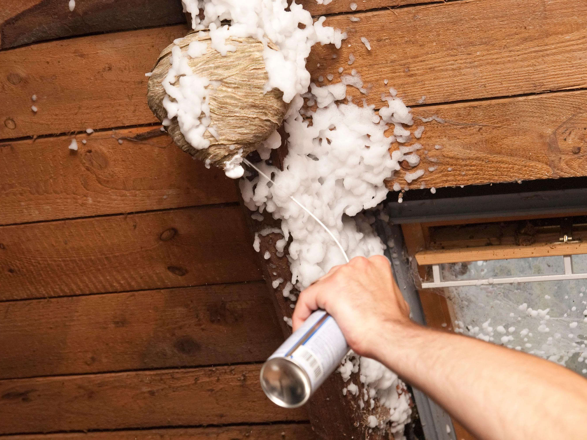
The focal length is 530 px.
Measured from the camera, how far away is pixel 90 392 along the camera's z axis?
1.37 metres

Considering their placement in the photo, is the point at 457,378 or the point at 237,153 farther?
the point at 237,153

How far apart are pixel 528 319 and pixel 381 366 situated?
1.16 ft

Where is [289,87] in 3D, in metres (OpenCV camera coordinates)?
(-0.01, -0.19, 0.75)

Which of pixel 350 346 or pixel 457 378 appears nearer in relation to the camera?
pixel 457 378

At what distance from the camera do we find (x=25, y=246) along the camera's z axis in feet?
3.86

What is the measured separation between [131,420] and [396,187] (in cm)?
96

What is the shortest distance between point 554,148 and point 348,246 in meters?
0.39

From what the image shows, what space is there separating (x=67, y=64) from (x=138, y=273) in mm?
473

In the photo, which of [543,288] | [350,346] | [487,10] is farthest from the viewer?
[543,288]

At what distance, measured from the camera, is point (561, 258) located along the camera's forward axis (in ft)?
3.52

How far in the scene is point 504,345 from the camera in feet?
4.05

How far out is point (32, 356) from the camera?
1330mm

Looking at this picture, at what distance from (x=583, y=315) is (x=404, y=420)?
1.51 ft

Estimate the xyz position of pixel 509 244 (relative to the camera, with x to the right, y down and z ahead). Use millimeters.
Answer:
(438, 50, 1082)

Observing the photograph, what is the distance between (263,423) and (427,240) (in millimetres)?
658

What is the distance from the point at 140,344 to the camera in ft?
4.25

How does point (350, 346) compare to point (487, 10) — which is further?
point (487, 10)

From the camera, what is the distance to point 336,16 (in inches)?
33.7

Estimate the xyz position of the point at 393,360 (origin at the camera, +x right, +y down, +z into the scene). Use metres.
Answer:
(0.12, 0.17, 0.63)

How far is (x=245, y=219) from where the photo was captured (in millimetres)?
928

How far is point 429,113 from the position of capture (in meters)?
0.89

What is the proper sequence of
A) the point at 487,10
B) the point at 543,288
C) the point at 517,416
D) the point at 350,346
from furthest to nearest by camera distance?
the point at 543,288
the point at 487,10
the point at 350,346
the point at 517,416
